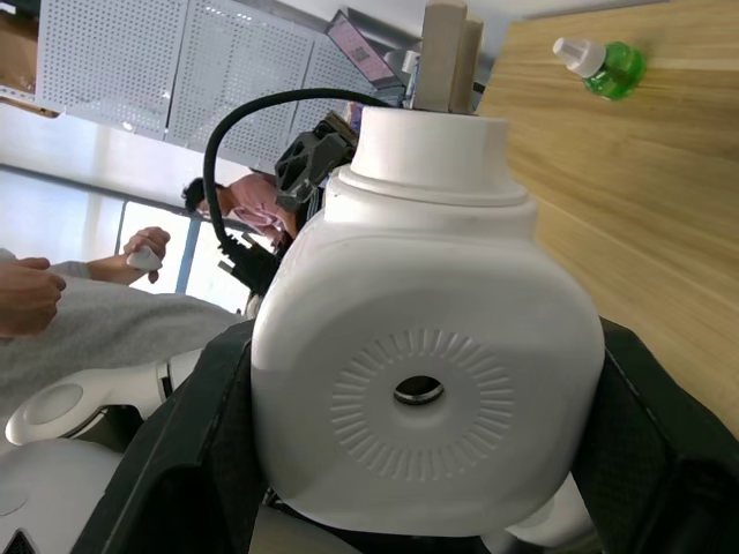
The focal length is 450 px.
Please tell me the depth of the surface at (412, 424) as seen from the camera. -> 0.07 m
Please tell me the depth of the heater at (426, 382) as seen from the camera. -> 0.08 m
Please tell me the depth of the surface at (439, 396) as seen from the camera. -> 0.08 m
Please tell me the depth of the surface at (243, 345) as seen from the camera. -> 0.08 m
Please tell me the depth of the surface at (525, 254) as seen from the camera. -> 0.07 m
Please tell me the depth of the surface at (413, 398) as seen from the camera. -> 0.08 m
